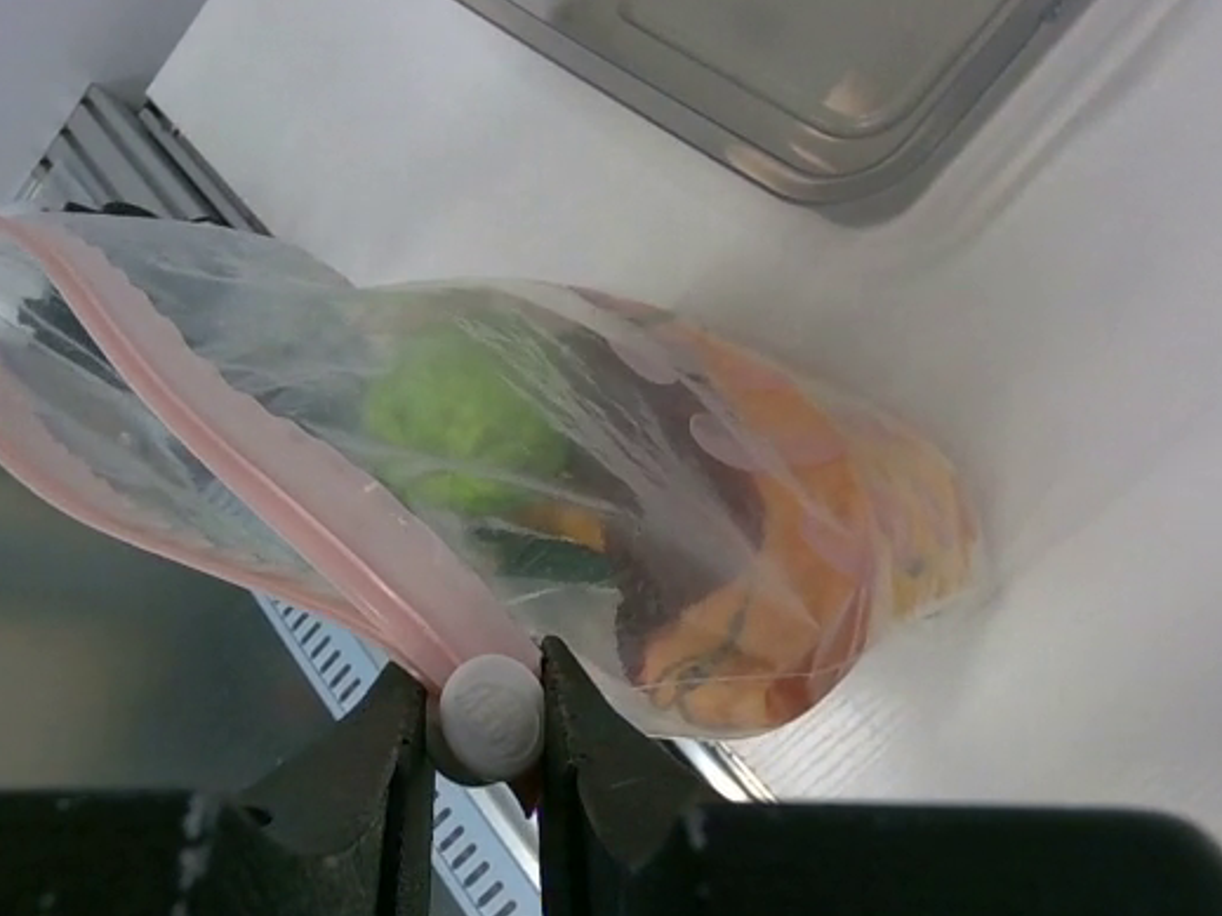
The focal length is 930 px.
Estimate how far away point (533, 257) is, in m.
0.50
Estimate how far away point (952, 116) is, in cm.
40.7
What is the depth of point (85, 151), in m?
0.71
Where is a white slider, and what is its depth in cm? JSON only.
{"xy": [488, 719], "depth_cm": 11.4}
